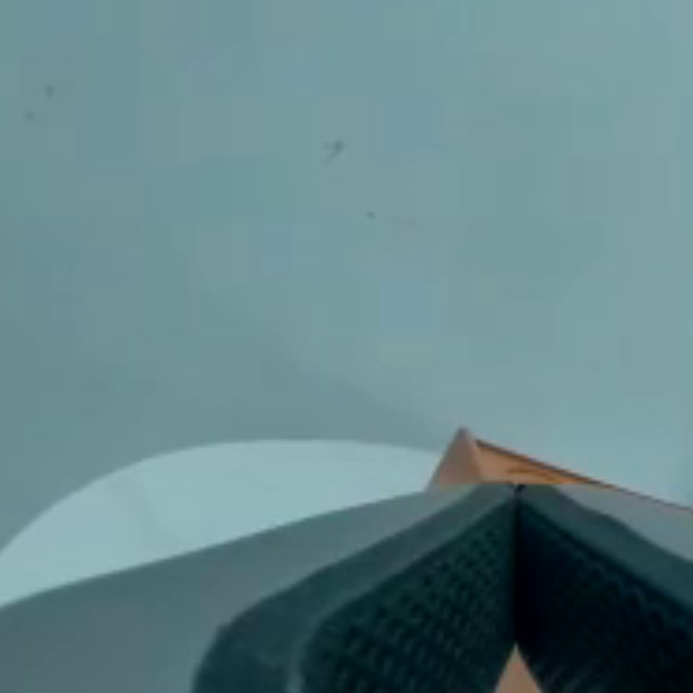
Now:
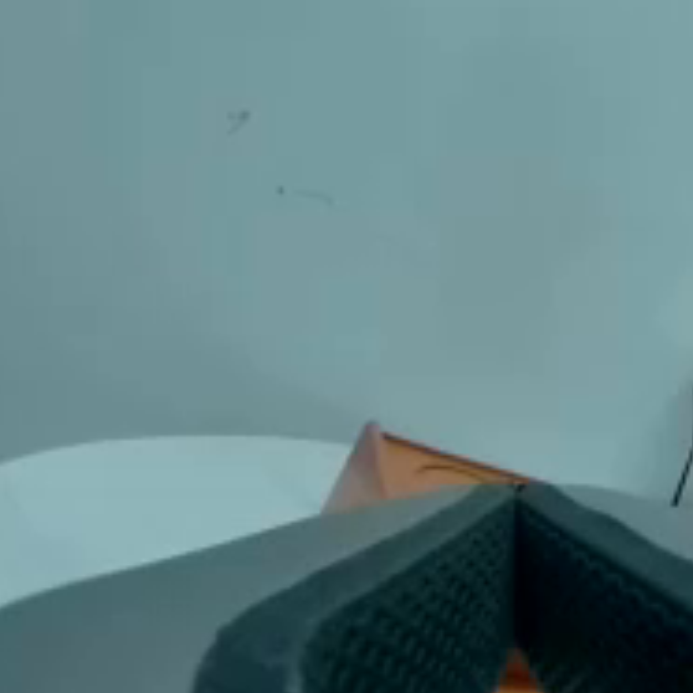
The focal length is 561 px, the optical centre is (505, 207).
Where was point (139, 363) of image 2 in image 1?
[234, 374]
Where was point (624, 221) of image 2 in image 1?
[682, 246]
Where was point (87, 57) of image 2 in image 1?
[192, 92]
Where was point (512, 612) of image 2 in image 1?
on the gripper
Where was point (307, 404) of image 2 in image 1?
[382, 414]
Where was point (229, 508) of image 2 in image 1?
[332, 507]
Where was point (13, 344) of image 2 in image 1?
[114, 356]
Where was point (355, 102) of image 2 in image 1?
[439, 136]
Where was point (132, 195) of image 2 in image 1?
[233, 220]
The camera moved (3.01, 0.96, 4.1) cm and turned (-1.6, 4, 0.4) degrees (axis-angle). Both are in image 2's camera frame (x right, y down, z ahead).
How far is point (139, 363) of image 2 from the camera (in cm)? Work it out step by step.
Same point in image 1: (234, 374)
Lens distortion: too large to triangulate
Estimated depth ~ 41.2 cm
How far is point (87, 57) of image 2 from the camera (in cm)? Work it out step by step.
Same point in image 1: (192, 92)
Lens distortion: too large to triangulate
Estimated depth ~ 37.1 cm
